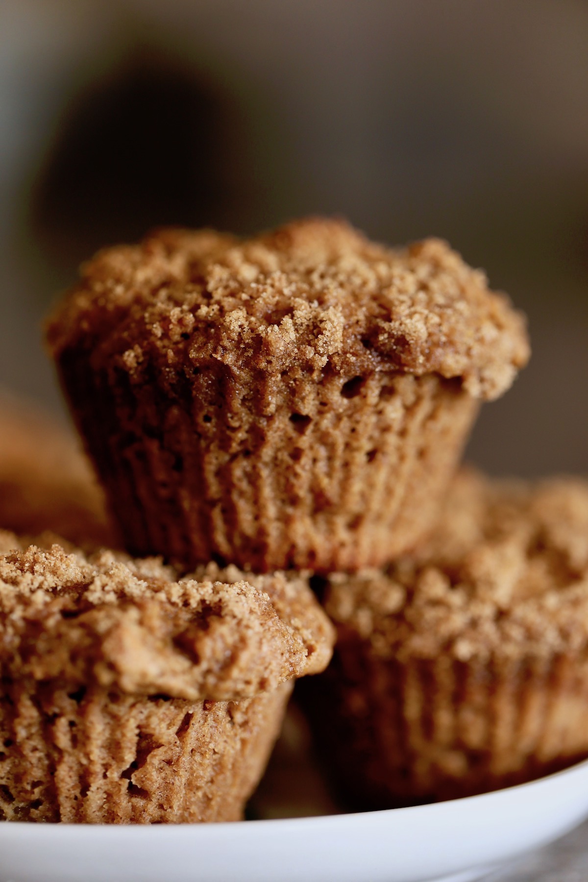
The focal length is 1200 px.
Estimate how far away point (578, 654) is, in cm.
19.9
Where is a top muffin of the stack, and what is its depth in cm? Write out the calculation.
Location: (281, 392)
Opposite edges: (70, 399), (514, 374)
Size in pixels = √((514 − 70)² + (399 − 374)²) = 445 px
Physical size ≈ 6.9 cm
Distance = focal length × physical size ÷ size in pixels = 1200 × 6.9 ÷ 445 = 18.6 cm
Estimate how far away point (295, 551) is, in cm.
19.2
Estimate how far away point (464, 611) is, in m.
0.197
